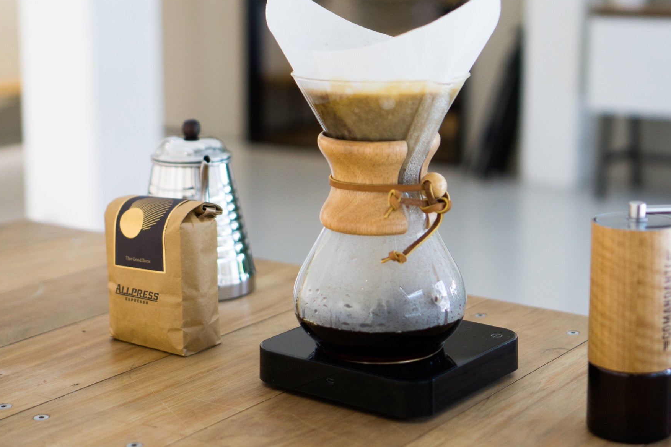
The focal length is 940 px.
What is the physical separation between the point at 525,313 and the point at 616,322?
40 centimetres

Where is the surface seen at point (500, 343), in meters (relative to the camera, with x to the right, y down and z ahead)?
(0.17, 0.12, 0.95)

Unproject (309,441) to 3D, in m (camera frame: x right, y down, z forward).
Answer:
(-0.02, 0.19, 0.82)

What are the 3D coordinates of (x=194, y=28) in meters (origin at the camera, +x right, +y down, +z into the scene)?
(-1.04, -1.44, 6.91)

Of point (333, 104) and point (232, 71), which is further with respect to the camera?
point (232, 71)

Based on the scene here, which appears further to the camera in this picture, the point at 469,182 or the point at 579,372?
the point at 469,182

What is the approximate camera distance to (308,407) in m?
0.90

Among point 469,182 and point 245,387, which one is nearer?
point 245,387

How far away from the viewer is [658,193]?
16.8ft

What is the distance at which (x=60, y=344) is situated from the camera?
1073mm

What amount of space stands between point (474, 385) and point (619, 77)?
4232 mm

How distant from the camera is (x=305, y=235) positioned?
423 centimetres

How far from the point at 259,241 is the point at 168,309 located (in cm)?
310

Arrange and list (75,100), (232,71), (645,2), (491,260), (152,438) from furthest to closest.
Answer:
1. (232,71)
2. (645,2)
3. (491,260)
4. (75,100)
5. (152,438)

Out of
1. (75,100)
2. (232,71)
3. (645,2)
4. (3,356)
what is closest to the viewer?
(3,356)

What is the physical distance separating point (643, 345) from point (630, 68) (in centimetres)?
427

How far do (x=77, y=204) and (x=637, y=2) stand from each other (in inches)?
126

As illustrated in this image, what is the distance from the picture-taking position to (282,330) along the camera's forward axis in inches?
43.6

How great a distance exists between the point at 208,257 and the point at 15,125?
535 cm

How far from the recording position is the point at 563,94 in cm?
518

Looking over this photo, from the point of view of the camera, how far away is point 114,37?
3.11 meters

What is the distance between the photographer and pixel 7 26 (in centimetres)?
582

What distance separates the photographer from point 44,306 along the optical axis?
3.95 feet
